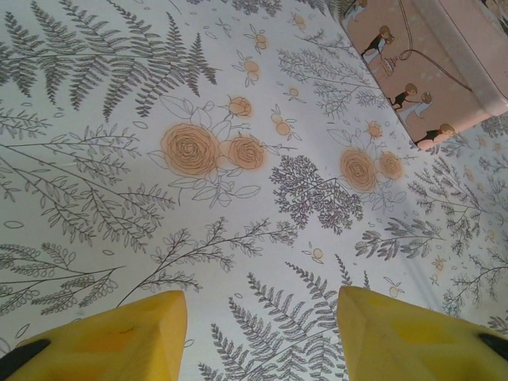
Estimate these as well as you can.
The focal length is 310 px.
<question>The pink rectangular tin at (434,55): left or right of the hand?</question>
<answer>I'm going with right.</answer>
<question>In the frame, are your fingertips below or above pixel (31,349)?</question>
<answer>The fingertips appear above pixel (31,349) in the frame.</answer>
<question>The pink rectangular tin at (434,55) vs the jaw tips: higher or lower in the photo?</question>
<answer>The pink rectangular tin at (434,55) is higher in the photo.</answer>
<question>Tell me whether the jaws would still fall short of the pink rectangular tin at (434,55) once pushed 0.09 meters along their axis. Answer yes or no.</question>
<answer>yes</answer>
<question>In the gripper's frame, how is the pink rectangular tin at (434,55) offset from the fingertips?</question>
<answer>Go 0.156 meters to the right, 0.062 meters up and 0.229 meters forward.</answer>
